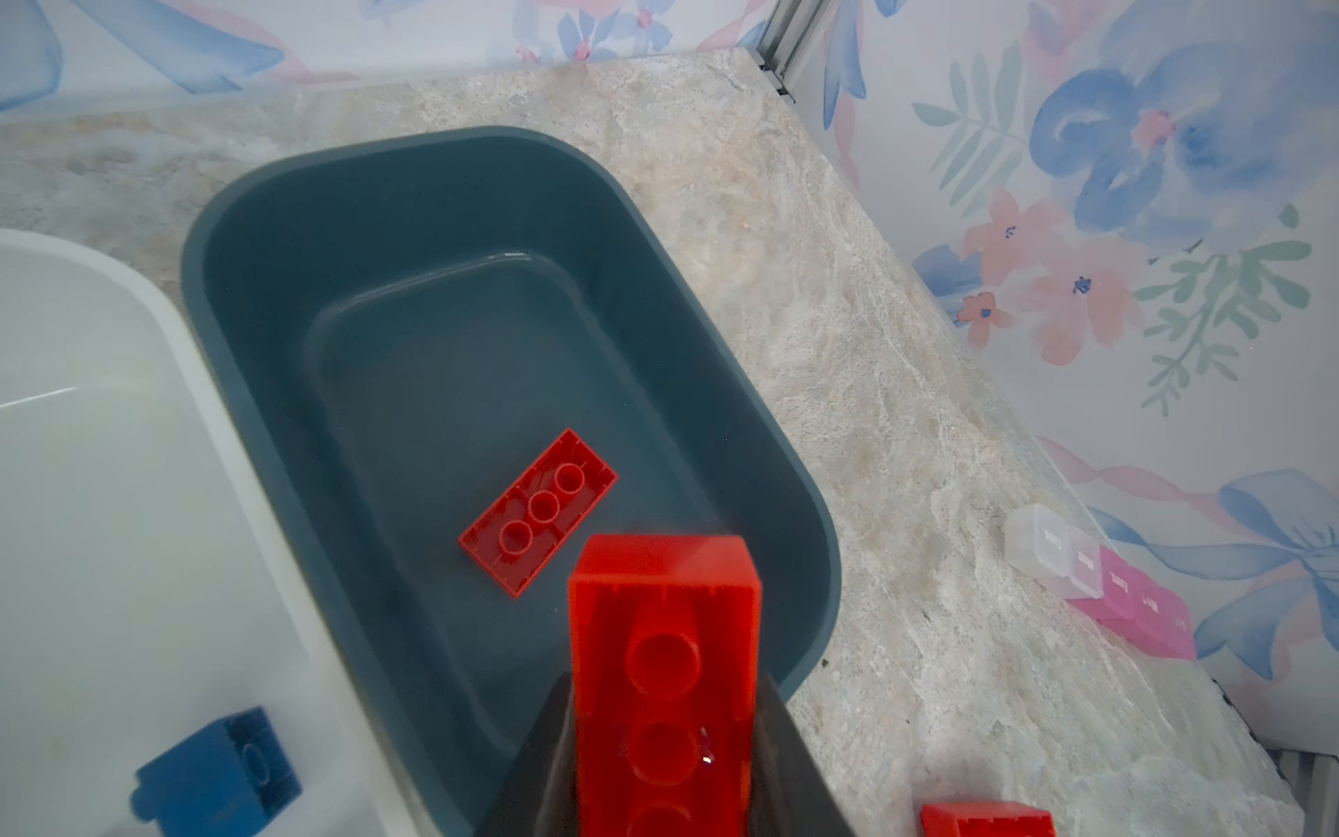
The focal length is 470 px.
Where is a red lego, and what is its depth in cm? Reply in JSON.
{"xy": [662, 594], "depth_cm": 7.9}
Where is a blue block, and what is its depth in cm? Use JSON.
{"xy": [220, 782], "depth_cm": 13.1}
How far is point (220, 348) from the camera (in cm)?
13.8
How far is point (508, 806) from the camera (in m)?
0.062
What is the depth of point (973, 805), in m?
0.234
